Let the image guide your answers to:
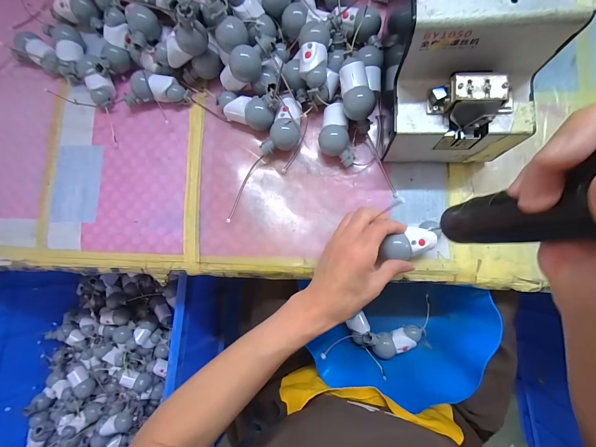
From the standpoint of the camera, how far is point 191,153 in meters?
0.36

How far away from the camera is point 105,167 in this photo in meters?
0.38

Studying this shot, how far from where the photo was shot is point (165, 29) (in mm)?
369

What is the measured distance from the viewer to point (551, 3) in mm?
198

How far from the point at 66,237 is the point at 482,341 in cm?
56.4

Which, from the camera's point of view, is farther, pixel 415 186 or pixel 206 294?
pixel 206 294

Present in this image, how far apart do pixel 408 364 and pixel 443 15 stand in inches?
15.96

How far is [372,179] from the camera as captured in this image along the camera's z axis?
34.2cm

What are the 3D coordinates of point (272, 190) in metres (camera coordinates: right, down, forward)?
(-0.032, -0.042, 0.348)

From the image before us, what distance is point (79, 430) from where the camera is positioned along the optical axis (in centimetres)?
54.3

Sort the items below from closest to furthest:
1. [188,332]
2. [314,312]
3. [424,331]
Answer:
[314,312] < [424,331] < [188,332]

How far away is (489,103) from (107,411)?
806mm

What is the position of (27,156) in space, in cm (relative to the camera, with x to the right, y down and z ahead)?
(-40.4, -10.1, 41.1)

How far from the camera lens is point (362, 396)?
32.5 cm

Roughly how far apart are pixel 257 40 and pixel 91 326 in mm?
639

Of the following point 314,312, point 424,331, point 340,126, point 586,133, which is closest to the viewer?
point 586,133

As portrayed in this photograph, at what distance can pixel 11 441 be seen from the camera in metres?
0.54

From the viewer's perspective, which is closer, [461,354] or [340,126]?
[340,126]

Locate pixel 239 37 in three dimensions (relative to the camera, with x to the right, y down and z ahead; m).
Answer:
(-0.067, -0.214, 0.315)

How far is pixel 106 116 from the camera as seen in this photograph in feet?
1.25

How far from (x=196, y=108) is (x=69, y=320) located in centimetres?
57.4

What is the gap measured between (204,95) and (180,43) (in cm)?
6.5

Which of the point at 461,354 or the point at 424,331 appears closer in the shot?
the point at 461,354
